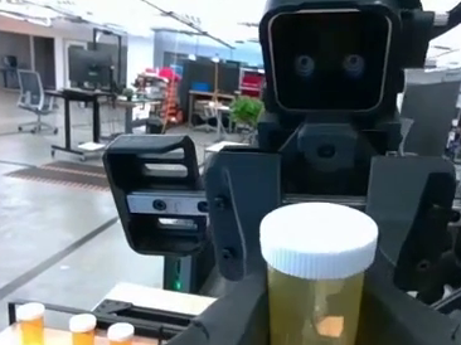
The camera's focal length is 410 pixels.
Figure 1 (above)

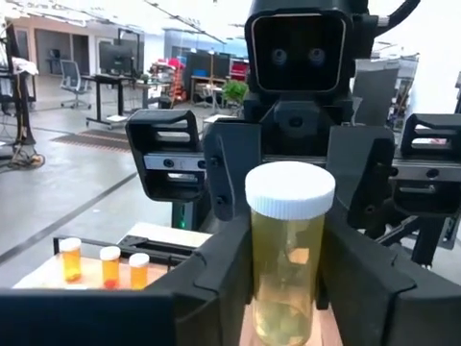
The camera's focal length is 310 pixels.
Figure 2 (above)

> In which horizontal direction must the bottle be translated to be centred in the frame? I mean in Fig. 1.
Right.
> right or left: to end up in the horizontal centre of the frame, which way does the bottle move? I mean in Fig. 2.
Right.
